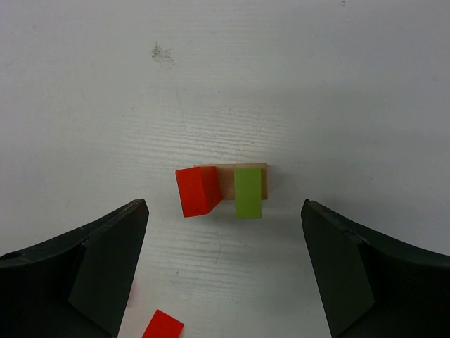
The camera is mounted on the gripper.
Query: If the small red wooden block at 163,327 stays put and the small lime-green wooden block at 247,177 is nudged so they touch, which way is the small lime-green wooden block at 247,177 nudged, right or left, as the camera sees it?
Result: Left.
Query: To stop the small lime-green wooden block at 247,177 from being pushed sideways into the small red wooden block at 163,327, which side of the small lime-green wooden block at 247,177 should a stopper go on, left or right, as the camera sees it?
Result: Left.
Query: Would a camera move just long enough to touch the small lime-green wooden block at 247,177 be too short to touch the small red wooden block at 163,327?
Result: Yes.
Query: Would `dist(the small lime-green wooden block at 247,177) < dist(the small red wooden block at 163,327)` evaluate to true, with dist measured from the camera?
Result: Yes.
